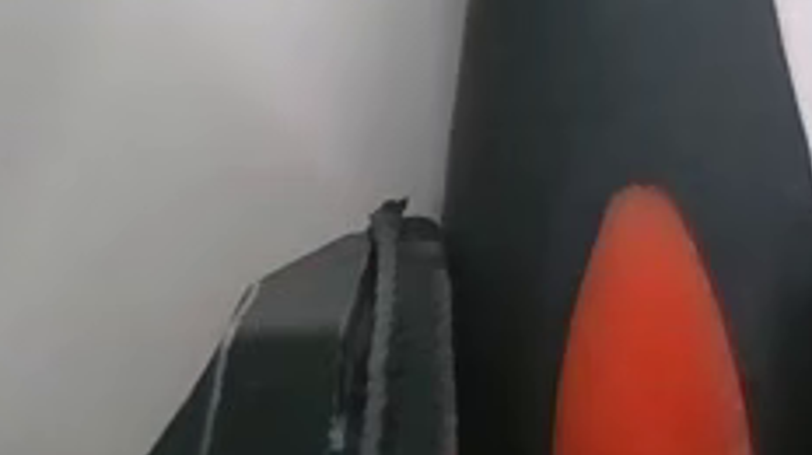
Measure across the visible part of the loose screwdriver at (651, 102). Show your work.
Actual span ≈ 2.1 cm
Edge pixels: (458, 112), (793, 96)
Span in the image = √((793 - 458)² + (112 - 96)²) = 335 px
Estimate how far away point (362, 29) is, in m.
0.098
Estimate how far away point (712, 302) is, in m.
0.079
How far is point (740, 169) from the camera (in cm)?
8.1
